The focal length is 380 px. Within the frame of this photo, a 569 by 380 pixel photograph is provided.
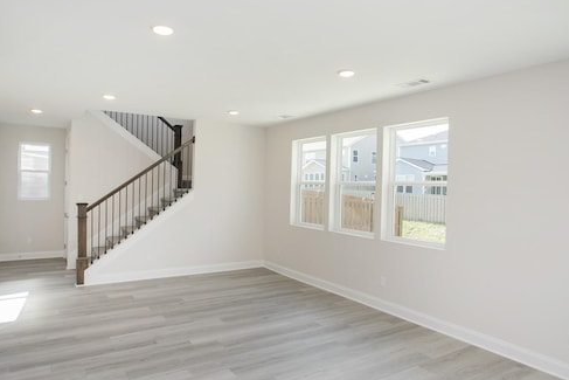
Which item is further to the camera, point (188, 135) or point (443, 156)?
point (188, 135)

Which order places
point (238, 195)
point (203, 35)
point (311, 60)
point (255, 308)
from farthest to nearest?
1. point (238, 195)
2. point (255, 308)
3. point (311, 60)
4. point (203, 35)

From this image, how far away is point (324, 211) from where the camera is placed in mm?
5954

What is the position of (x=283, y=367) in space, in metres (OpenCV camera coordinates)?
(-0.02, 1.50, 3.26)

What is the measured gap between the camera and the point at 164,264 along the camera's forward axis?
6212 millimetres

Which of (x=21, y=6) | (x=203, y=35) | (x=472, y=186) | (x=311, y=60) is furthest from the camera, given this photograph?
(x=472, y=186)

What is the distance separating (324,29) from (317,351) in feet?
9.15

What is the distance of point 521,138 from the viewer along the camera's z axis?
361cm

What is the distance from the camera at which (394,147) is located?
4.92 metres

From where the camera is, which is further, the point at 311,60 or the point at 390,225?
the point at 390,225

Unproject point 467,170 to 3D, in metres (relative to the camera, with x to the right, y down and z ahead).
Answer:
(1.86, -0.21, 4.02)

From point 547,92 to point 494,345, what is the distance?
92.3 inches

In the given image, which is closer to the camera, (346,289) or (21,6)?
(21,6)

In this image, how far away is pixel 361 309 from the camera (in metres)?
4.92

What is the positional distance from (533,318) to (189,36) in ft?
12.3

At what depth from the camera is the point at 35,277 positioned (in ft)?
19.0

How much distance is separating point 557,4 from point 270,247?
5.57 m

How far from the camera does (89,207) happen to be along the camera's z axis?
18.4 feet

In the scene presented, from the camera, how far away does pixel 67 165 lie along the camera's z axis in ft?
23.7

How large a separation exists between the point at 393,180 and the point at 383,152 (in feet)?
1.22

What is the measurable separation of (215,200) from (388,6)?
4.92 metres

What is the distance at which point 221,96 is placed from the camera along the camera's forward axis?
15.6ft

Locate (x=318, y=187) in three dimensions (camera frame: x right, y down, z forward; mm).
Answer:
(539, -42, 6251)
